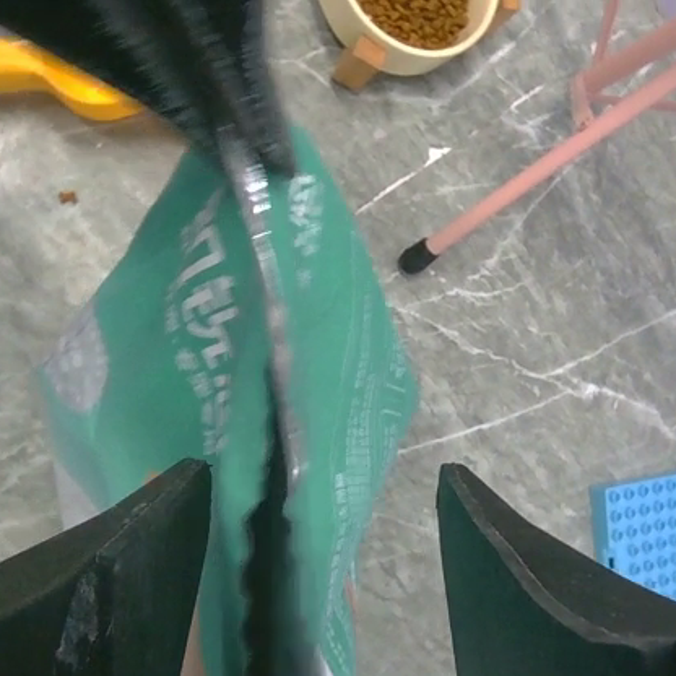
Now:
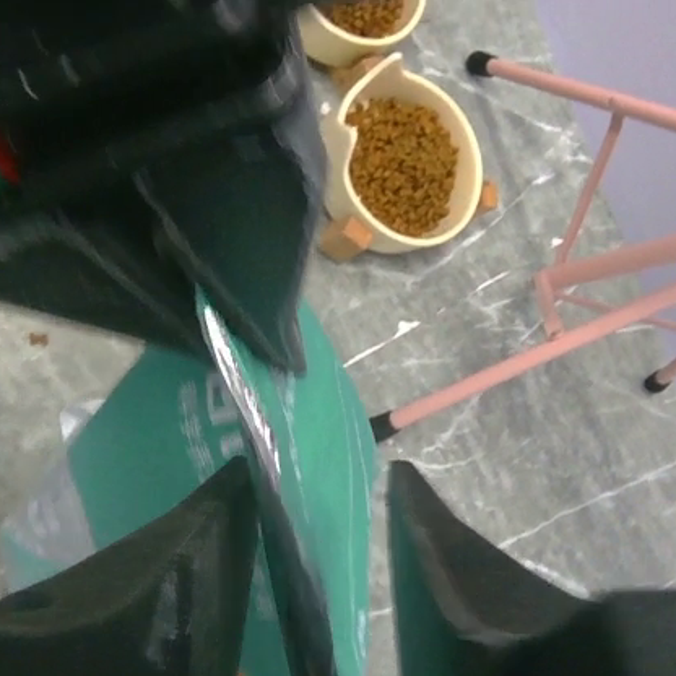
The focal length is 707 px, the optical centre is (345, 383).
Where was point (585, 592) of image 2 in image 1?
[656, 412]
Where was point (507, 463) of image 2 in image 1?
[560, 287]
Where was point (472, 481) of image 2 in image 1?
[523, 307]
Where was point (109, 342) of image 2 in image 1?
[135, 194]
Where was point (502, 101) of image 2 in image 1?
out of view
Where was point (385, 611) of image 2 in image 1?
[444, 439]
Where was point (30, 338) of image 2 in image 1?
[59, 198]
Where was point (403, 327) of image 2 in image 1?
[434, 154]
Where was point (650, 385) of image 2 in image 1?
out of view
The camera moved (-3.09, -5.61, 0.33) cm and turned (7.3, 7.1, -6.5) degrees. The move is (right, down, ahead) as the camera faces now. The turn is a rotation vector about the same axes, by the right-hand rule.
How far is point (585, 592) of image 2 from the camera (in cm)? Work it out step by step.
Match in image 1: (656, 412)
Lens distortion: small
Corrected for the turn = (656, 412) rotated by (-7.3, -7.1, 6.5) degrees = (550, 529)
Disparity in y = 529 - 592 = -63 px
Pixels from centre = 529 - 383 = 146 px
Depth = (focal length * move down - pixels from centre * move ahead) / disparity = (707 * (-5.61) - 146 * 0.33) / (-63) = (-3966.27 - 48.18) / (-63) = -4014.45 / (-63) = 63.7 cm
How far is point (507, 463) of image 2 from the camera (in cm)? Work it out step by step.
Match in image 1: (560, 287)
Lens distortion: small
Corrected for the turn = (560, 287) rotated by (-7.3, -7.1, 6.5) degrees = (470, 398)
Disparity in y = 398 - 463 = -65 px
Pixels from centre = 398 - 383 = 15 px
Depth = (focal length * move down - pixels from centre * move ahead) / disparity = (707 * (-5.61) - 15 * 0.33) / (-65) = (-3966.27 - 4.95) / (-65) = -3971.22 / (-65) = 61.1 cm
